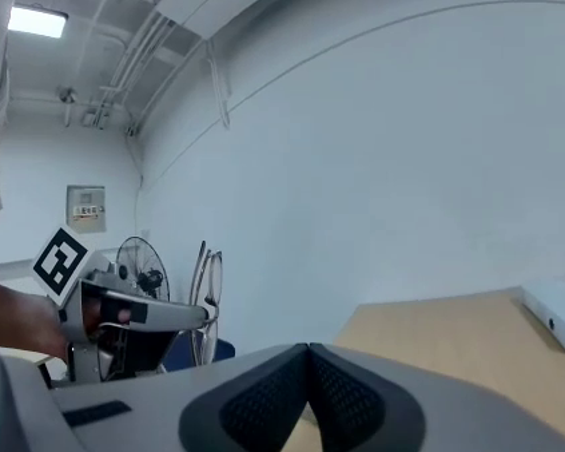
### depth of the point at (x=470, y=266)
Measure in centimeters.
57.6 cm

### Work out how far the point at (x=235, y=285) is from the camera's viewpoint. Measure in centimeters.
133.0 cm

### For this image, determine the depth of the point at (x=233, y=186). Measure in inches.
53.1 in

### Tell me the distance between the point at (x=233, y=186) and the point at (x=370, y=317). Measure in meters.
1.127 m

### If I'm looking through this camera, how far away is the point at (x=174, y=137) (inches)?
74.6 in

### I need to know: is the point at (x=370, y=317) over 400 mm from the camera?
yes

